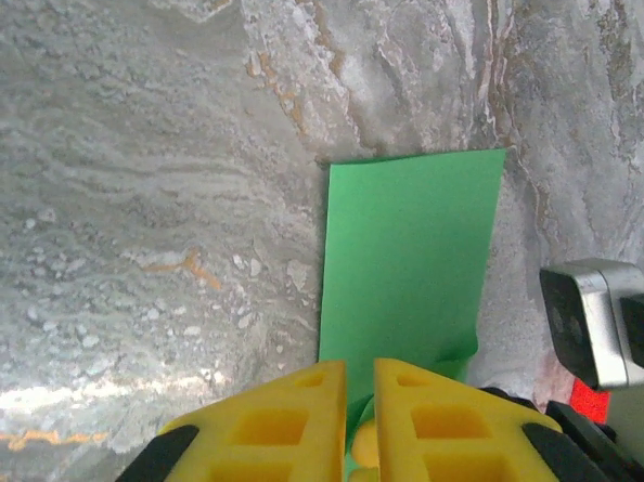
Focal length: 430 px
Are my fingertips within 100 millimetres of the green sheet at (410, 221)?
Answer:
Yes
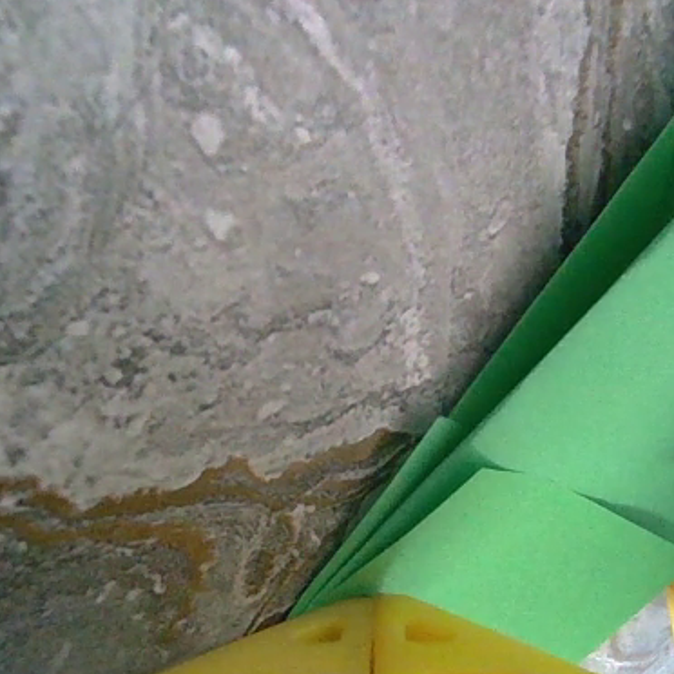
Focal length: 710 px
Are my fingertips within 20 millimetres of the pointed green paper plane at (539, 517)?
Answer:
No
